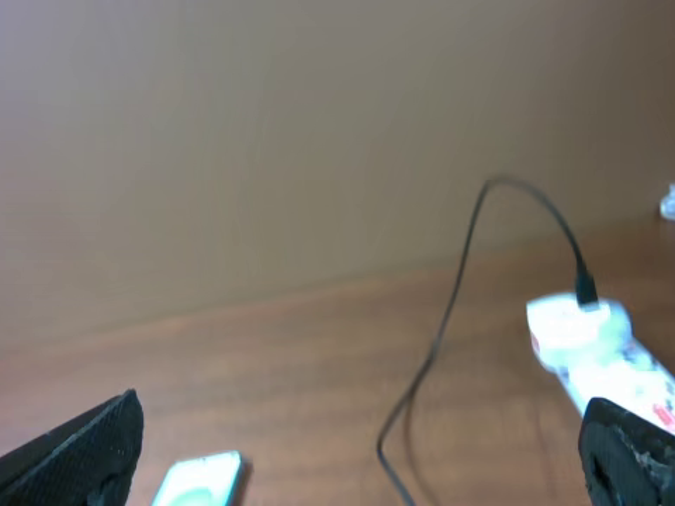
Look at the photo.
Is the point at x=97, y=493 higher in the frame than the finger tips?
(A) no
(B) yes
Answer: A
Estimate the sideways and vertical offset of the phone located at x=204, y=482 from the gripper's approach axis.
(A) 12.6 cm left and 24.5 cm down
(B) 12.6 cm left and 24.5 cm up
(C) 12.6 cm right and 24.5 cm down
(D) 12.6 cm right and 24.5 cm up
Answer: A
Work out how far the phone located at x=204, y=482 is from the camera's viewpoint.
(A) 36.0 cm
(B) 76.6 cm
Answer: A
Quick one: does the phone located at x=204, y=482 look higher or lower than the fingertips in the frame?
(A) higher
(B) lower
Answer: B
